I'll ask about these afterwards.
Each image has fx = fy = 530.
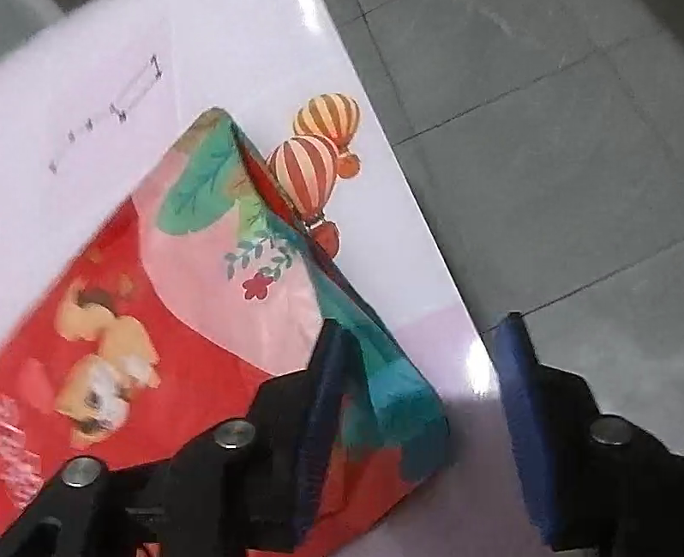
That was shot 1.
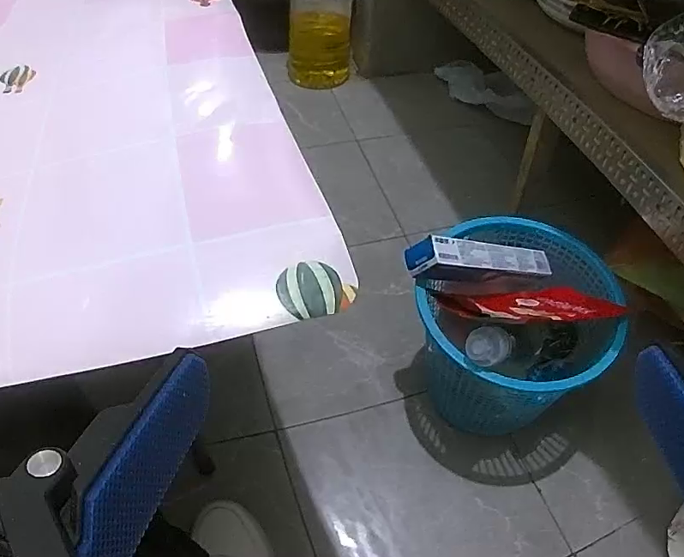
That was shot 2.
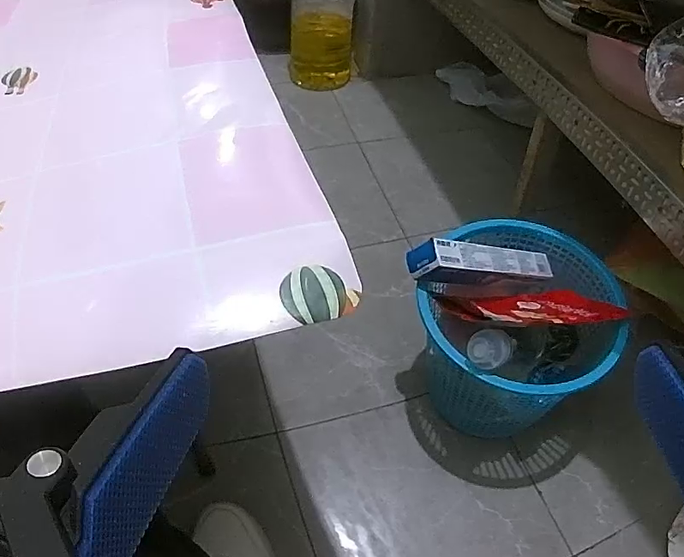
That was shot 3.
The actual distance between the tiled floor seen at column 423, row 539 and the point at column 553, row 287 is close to 37.4 cm.
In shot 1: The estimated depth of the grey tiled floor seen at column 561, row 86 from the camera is 63.9 cm.
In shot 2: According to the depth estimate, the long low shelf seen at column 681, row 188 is 46.9 cm from the camera.
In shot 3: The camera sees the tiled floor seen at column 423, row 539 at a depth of 59.4 cm.
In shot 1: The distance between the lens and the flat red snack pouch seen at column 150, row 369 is 14.1 cm.
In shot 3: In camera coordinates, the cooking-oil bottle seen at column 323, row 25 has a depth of 116.2 cm.
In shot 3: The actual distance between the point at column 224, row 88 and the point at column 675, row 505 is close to 75.5 cm.
